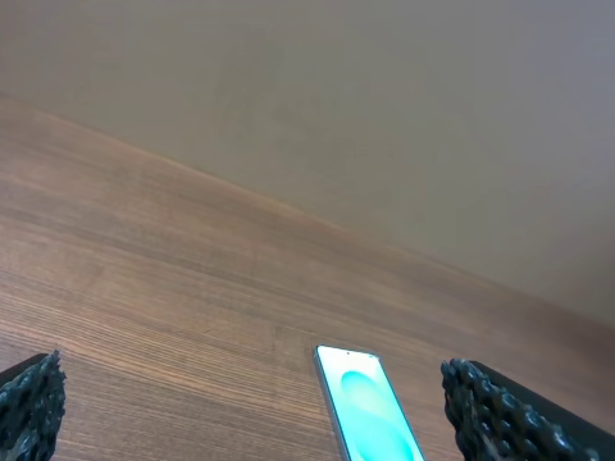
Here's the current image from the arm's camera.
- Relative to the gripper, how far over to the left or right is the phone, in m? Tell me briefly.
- Something like 0.087 m to the right.
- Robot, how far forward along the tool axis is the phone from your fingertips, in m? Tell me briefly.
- 0.157 m ahead.
